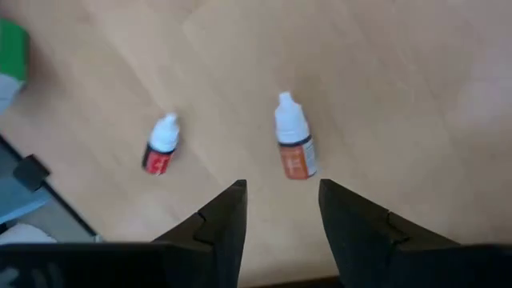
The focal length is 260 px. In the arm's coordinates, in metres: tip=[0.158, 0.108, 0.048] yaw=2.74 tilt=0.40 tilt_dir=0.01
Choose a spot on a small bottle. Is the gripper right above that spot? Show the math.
Small bottle: at (292, 129)
Where the gripper would land: (300, 151)
Error right in the image ≈ -0.005 m
Error up in the image ≈ 0.012 m
Image right, in the arm's axes = (cos(yaw), sin(yaw)) = (cos(2.74), sin(2.74)) = (-0.920, 0.391)
Image up, in the arm's axes = (-sin(yaw), cos(yaw)) = (-0.391, -0.920)
Move = error right * image right + error up * image up = -0.005 * (-0.920, 0.391) + 0.012 * (-0.391, -0.920) = (0.000, -0.013) m
Goal = tip + move = (0.158, 0.108) + (0.000, -0.013) = (0.158, 0.095) m
Distance to move = sqrt(0.000^2 + (-0.013)^2) = 0.013 m
Lined up (within 0.02 m)? 0.013 < 0.02, so yes
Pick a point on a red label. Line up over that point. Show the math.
Red label: at (158, 160)
Where the gripper would land: (300, 151)
Error right in the image ≈ -0.096 m
Error up in the image ≈ -0.025 m
Image right, in the arm's axes = (cos(yaw), sin(yaw)) = (cos(2.74), sin(2.74)) = (-0.920, 0.391)
Image up, in the arm's axes = (-sin(yaw), cos(yaw)) = (-0.391, -0.920)
Move = error right * image right + error up * image up = -0.096 * (-0.920, 0.391) + (-0.025) * (-0.391, -0.920) = (0.098, -0.015) m
Goal = tip + move = (0.158, 0.108) + (0.098, -0.015) = (0.256, 0.093) m
Distance to move = sqrt(0.098^2 + (-0.015)^2) = 0.099 m
Lined up before the move (within 0.02 m)? 0.099 >= 0.02, so no
